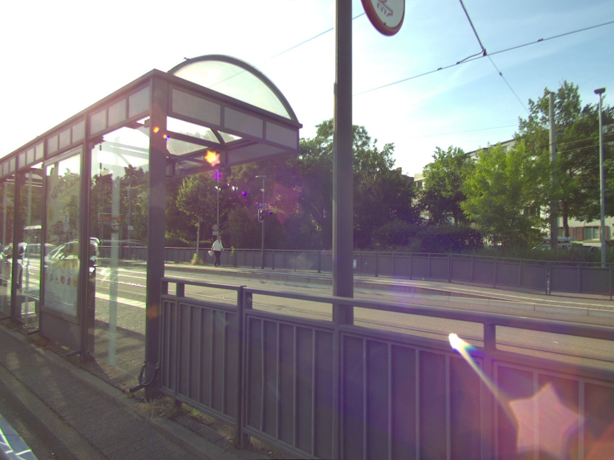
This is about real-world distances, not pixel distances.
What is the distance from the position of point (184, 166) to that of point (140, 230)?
3318mm

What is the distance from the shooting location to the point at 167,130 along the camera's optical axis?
3.16 meters

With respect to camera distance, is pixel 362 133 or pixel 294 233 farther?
pixel 294 233

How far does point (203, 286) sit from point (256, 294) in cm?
317

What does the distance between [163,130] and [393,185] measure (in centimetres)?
3153

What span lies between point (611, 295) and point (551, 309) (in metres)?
3.03

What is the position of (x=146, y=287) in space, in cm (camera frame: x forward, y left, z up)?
(1357, 577, -201)

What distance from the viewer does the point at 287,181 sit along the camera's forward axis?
2896 centimetres

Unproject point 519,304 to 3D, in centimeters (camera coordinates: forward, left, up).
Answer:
(933, -507, -175)

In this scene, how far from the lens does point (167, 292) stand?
11978 mm

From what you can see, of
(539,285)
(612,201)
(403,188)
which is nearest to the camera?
(539,285)

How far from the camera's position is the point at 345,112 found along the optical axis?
6.62 feet

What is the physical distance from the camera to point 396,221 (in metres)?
28.9

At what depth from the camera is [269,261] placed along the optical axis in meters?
18.9

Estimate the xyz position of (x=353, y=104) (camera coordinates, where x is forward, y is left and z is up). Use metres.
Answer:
(2.01, -0.24, 0.64)

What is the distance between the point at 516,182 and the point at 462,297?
46.7 ft

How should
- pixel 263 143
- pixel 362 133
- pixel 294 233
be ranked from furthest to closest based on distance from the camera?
pixel 294 233
pixel 263 143
pixel 362 133

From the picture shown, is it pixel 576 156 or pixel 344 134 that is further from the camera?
pixel 576 156

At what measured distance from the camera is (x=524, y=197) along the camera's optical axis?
946 inches

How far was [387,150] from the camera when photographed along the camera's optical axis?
42465 mm

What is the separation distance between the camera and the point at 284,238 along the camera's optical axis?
34.2 meters

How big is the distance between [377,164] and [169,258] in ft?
78.1

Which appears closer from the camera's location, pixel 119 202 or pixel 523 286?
pixel 119 202
